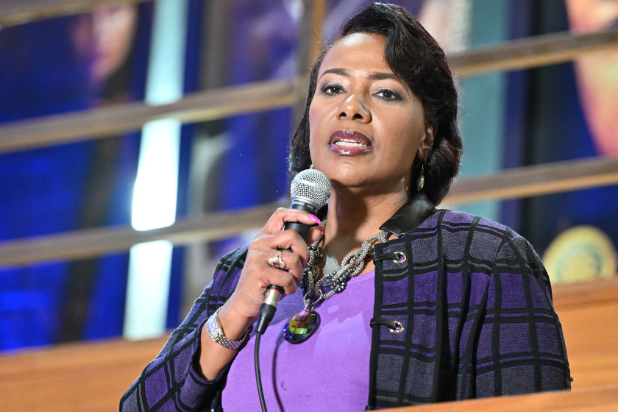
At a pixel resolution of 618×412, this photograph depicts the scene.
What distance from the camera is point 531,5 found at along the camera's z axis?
834 cm

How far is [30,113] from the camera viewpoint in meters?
10.1

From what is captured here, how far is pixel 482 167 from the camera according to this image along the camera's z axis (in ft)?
26.4

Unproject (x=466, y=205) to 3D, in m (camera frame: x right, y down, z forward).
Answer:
(0.68, 0.00, 8.28)

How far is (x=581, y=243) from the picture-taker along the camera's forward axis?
7.86 metres

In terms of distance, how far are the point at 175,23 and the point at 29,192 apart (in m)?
1.18

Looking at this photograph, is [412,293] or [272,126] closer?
[412,293]

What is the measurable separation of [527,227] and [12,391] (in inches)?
145

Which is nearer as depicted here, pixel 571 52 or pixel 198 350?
pixel 198 350

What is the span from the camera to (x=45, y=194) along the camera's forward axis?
9.95m

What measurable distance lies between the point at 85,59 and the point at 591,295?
623 cm

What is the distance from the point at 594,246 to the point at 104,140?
3024 millimetres

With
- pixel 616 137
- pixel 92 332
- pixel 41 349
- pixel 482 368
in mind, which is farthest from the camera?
pixel 92 332

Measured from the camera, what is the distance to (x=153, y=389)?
324 cm

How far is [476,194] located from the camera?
16.1 feet

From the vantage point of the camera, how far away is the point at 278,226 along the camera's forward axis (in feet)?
9.25

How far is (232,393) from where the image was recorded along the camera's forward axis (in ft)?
10.5

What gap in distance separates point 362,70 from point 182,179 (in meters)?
5.91

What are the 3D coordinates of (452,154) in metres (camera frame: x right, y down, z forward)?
(0.28, -0.10, 3.73)

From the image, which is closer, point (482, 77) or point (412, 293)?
point (412, 293)

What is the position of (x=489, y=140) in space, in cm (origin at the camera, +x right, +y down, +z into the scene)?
(77, -28, 811)

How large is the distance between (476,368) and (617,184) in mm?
4954

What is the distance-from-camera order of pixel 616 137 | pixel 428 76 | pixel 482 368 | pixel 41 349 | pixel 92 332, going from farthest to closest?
pixel 92 332 → pixel 616 137 → pixel 41 349 → pixel 428 76 → pixel 482 368
